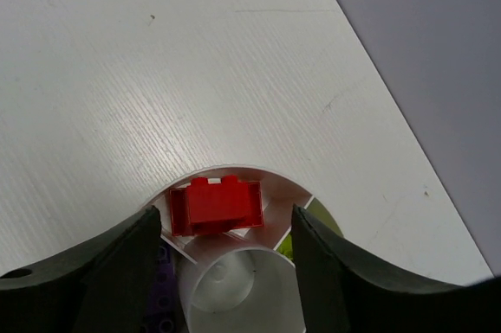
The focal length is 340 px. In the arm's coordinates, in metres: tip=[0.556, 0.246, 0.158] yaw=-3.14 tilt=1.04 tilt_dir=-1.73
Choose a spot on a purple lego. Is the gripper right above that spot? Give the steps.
Purple lego: at (159, 320)
Where the gripper would land: (215, 215)
Error right in the image ≈ -0.023 m
Error up in the image ≈ -0.064 m
Image right, in the arm's axes = (cos(yaw), sin(yaw)) = (cos(-3.14), sin(-3.14)) = (-1.000, -0.002)
Image up, in the arm's axes = (-sin(yaw), cos(yaw)) = (0.002, -1.000)
Move = error right * image right + error up * image up = -0.023 * (-1.000, -0.002) + (-0.064) * (0.002, -1.000) = (0.023, 0.064) m
Goal = tip + move = (0.556, 0.246) + (0.023, 0.064) = (0.579, 0.310) m
Distance to move = sqrt(0.023^2 + 0.064^2) = 0.068 m
Lined up (within 0.02 m)? 0.068 >= 0.02, so no
